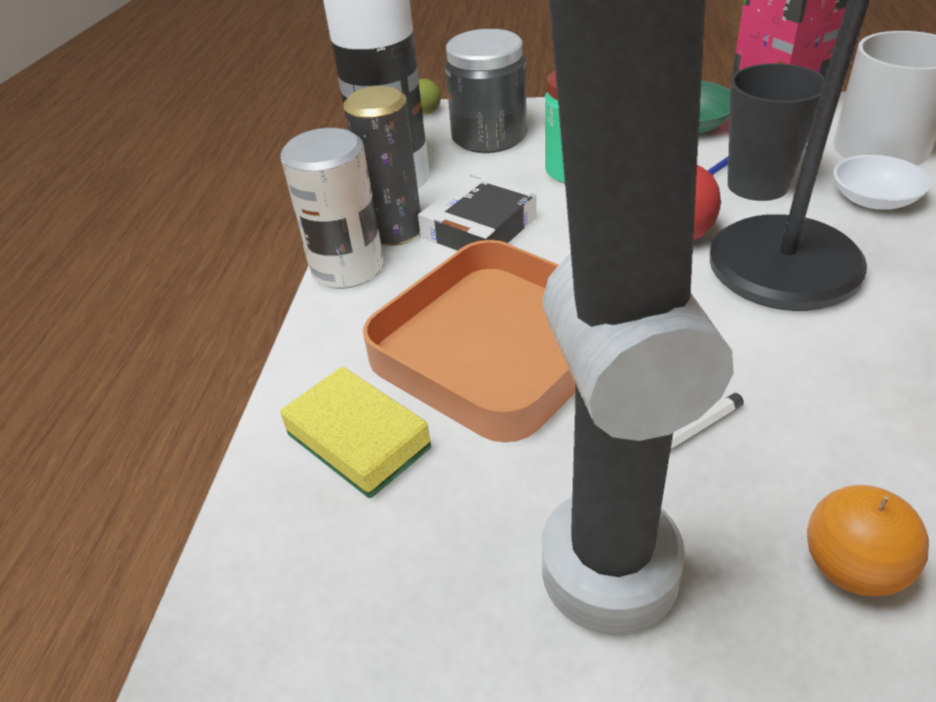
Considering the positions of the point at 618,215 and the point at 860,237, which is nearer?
the point at 618,215

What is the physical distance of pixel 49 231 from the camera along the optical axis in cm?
210.2

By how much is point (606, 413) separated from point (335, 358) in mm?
343

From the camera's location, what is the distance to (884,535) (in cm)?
40.0

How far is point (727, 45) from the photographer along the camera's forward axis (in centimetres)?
270.3

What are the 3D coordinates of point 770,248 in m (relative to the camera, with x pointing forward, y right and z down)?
(0.647, 0.253, -0.086)

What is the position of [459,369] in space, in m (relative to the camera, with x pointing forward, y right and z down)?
(0.587, -0.006, 0.014)

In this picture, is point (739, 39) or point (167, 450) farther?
point (167, 450)

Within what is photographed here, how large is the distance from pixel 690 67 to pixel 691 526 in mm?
316

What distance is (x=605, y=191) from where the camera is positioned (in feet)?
0.84

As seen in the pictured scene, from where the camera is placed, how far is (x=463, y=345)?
606mm

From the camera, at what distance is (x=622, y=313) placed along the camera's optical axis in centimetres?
29.1

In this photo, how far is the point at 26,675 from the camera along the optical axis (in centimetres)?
116.0

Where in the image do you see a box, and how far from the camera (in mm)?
[478, 214], 701 mm

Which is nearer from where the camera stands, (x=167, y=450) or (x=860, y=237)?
(x=860, y=237)

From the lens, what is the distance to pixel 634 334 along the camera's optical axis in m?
0.29

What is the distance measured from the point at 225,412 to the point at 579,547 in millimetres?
1250

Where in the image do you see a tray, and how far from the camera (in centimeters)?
(476,342), 60.8 centimeters

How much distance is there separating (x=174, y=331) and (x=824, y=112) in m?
1.51
